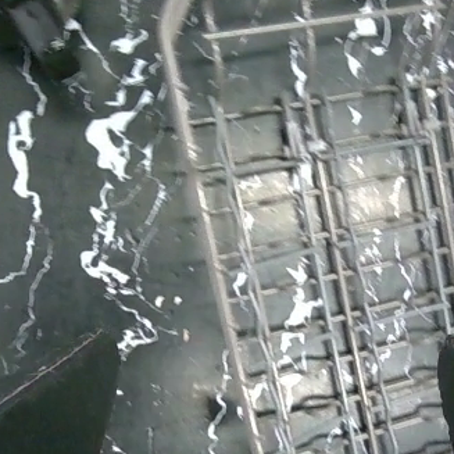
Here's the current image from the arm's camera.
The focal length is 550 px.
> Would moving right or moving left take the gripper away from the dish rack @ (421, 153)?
left
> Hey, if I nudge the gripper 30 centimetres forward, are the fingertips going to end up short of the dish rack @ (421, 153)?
Nope
